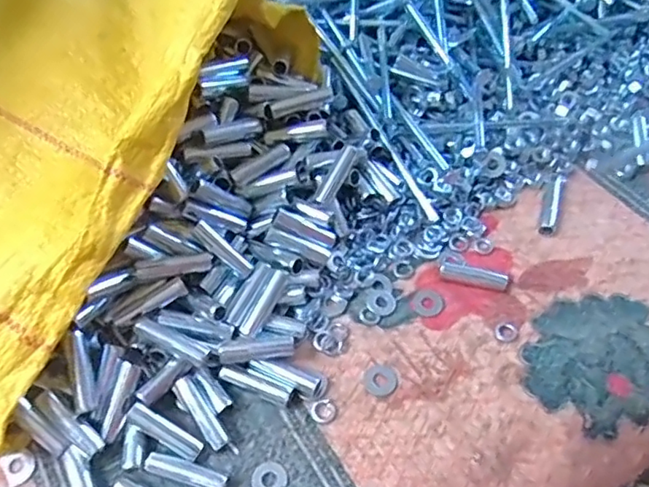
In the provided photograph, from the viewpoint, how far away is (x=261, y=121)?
0.38 metres

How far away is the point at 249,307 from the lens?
34.4 centimetres

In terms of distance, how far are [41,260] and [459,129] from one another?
0.28m

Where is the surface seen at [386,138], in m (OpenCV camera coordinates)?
(0.043, -0.074, 0.407)

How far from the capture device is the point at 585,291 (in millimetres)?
370

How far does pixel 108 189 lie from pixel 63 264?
0.140 feet

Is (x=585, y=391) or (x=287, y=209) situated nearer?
(x=585, y=391)

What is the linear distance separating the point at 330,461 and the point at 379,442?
0.093 feet

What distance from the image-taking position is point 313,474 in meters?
0.31

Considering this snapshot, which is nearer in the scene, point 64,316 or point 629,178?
point 64,316

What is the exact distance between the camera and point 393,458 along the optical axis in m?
0.31

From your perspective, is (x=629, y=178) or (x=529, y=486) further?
(x=629, y=178)

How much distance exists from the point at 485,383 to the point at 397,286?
0.08 metres

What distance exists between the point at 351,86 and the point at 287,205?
11.0 cm

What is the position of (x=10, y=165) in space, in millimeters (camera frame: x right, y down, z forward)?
(-181, -45, 335)

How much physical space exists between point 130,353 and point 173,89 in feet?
0.48

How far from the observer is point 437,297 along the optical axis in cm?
37.2

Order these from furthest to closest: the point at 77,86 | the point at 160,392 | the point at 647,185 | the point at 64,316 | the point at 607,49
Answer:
the point at 607,49 > the point at 647,185 > the point at 77,86 > the point at 160,392 > the point at 64,316

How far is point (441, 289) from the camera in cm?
37.5

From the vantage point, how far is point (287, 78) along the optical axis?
401 mm

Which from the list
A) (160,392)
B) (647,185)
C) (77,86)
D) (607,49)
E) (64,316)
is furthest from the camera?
(607,49)

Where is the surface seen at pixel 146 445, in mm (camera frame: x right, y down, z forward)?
(-93, 106, 304)

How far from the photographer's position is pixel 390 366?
13.56 inches
